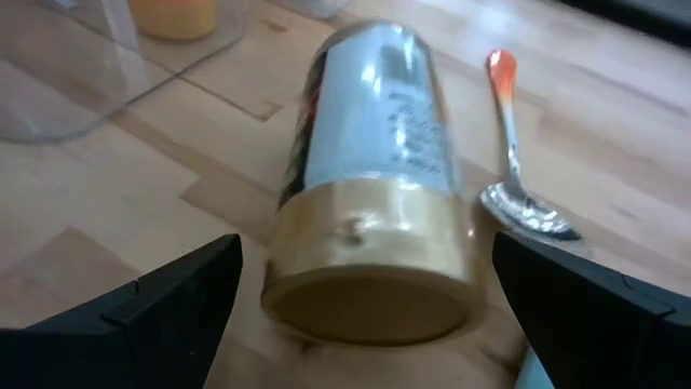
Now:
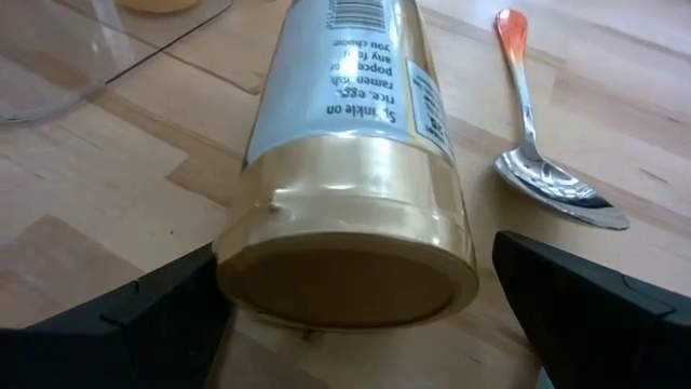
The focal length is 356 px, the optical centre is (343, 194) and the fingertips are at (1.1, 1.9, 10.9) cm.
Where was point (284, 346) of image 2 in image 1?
[285, 358]
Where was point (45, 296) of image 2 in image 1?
[61, 301]
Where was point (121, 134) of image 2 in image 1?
[139, 153]
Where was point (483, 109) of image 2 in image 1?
[471, 142]
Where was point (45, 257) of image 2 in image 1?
[66, 266]
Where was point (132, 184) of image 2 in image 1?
[148, 201]
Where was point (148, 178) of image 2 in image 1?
[164, 197]
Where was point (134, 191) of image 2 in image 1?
[150, 208]
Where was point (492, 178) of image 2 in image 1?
[477, 209]
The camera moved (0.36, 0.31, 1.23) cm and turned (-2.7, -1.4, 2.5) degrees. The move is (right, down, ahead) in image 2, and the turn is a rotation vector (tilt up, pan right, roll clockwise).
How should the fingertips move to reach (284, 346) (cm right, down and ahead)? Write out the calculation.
In image 1: (285, 358)
Lens distortion: small
Without the rotation = (285, 358) rotated by (2.7, 1.4, -2.5) degrees = (302, 340)
Disparity in x = 302 − 284 = 18 px
Pixels from centre = 302 − 343 = -41 px
Depth = (focal length × move right − pixels from centre × move ahead) / disparity = (356 × 0.36 − (-41) × 1.23) / 18 = (128.16 − (-50.43)) / 18 = 178.59 / 18 = 9.9 cm
Right of the camera = (x − centre x) × depth / focal length = (284 − 343) × 9.9 / 356 = -1.6 cm
Down from the camera = (y − centre y) × depth / focal length = (346 − 194) × 9.9 / 356 = 4.2 cm
From the fingertips = (right, down, depth) − fingertips = (-1.6, 4.2, 9.9) − (1.1, 1.9, 10.9) = (-2.7, 2.3, -1.0) cm
Between the fingers? no
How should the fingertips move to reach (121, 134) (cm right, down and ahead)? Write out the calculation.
In image 1: (139, 153)
Lens distortion: small
Without the rotation = (139, 153) rotated by (2.7, 1.4, -2.5) degrees = (147, 145)
Disparity in x = 147 − 121 = 26 px
Pixels from centre = 147 − 343 = -196 px
Depth = (focal length × move right − pixels from centre × move ahead) / disparity = (356 × 0.36 − (-196) × 1.23) / 26 = (128.16 − (-241.08)) / 26 = 369.24 / 26 = 14.2 cm
Right of the camera = (x − centre x) × depth / focal length = (121 − 343) × 14.2 / 356 = -8.9 cm
Down from the camera = (y − centre y) × depth / focal length = (134 − 194) × 14.2 / 356 = -2.4 cm
From the fingertips = (right, down, depth) − fingertips = (-8.9, -2.4, 14.2) − (1.1, 1.9, 10.9) = (-10.0, -4.3, 3.3) cm
Between the fingers? no
